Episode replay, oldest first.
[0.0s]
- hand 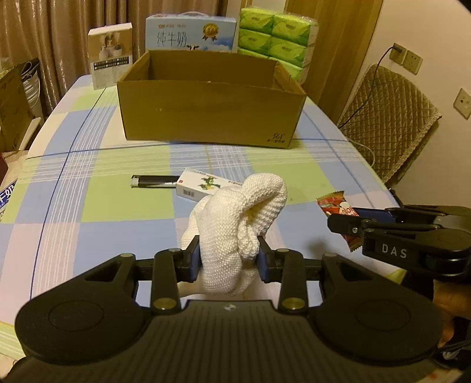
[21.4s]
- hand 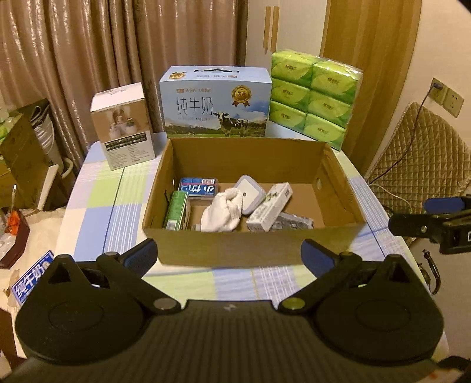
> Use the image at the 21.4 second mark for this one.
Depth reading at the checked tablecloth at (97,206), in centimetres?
about 44.8 cm
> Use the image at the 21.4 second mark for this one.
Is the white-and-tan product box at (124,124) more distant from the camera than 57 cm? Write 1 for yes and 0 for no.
0
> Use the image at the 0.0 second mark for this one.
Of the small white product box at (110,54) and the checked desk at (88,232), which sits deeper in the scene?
the small white product box
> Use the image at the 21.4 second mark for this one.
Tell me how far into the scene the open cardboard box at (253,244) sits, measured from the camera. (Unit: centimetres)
about 30.5 cm
